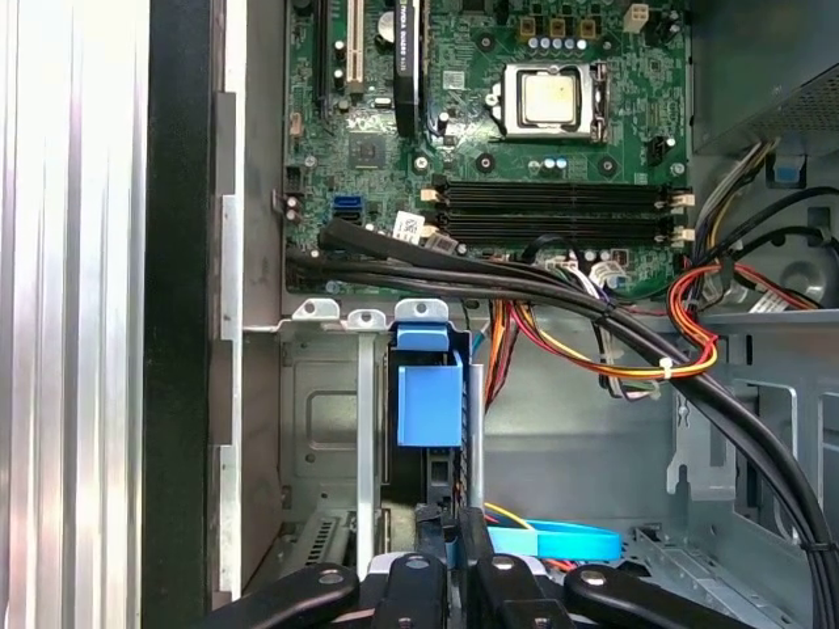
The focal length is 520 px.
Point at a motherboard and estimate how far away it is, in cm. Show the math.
Position in the image: (462, 127)
Opposite edges: (286, 146), (688, 146)
Span in pixels = 688 - 286 = 402 px
Real span ≈ 24.8 cm
Depth = focal length × real span / span in pixels = 520 × 24.8 / 402 = 32.1 cm
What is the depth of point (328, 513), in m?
0.314
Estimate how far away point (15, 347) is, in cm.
31.8
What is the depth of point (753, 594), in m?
0.256
